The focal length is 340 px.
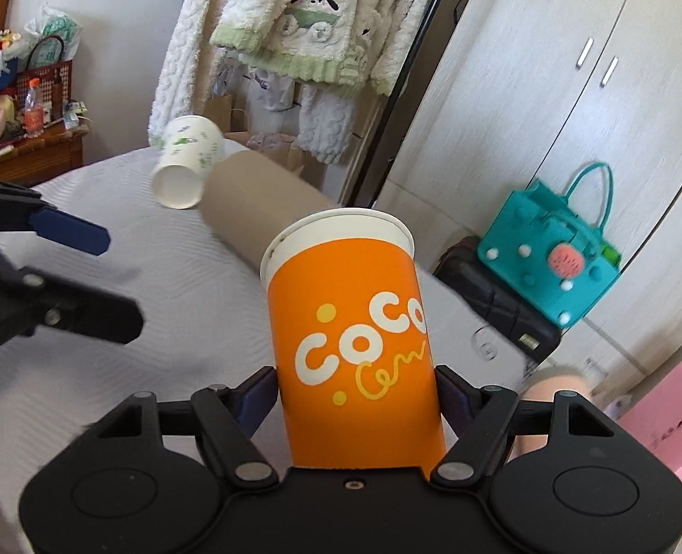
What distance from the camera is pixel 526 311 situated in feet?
2.251

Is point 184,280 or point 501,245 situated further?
point 501,245

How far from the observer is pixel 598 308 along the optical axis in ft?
2.473

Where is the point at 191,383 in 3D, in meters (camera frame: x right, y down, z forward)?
(-0.091, 0.064, 0.187)

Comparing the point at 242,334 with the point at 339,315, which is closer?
the point at 339,315

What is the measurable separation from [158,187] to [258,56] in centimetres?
50.9

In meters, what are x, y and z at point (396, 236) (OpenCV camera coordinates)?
(0.024, -0.018, 0.149)

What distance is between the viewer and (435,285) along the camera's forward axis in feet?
1.113

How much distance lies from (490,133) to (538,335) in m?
0.509

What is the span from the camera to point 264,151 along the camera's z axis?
96.5cm

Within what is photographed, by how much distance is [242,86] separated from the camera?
125.1 centimetres

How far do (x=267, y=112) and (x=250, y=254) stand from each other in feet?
4.030

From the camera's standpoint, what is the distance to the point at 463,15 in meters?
0.634

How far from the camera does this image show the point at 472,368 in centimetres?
27.2

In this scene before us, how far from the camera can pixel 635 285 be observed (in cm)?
66.5

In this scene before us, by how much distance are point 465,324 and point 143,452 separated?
302 mm

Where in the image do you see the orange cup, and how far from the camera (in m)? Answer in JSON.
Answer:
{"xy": [349, 325], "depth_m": 0.121}

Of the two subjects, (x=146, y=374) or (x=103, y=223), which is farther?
(x=103, y=223)
